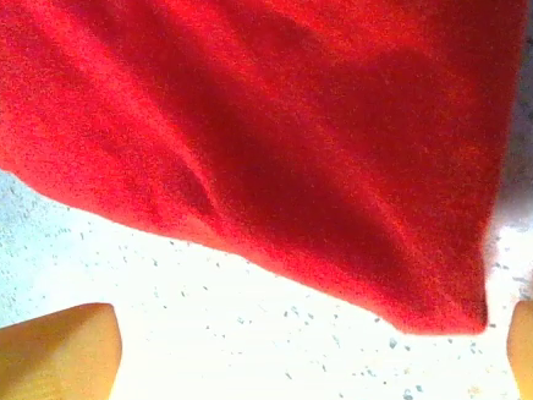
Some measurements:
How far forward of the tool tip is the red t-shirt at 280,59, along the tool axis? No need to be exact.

Around 3 centimeters

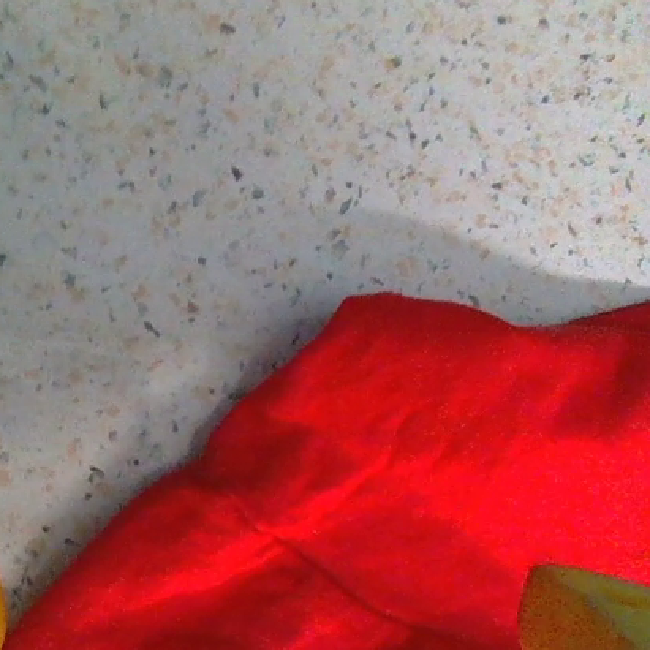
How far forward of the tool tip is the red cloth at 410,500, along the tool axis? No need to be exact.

Around 4 centimeters

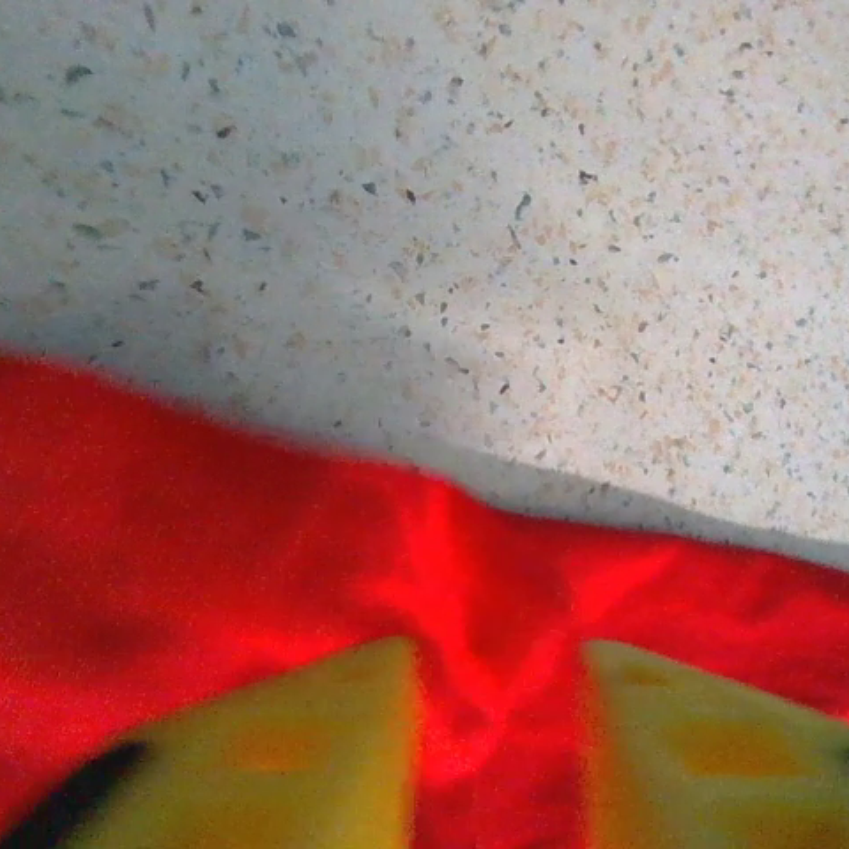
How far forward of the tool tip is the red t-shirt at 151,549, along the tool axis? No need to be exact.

Around 3 centimeters

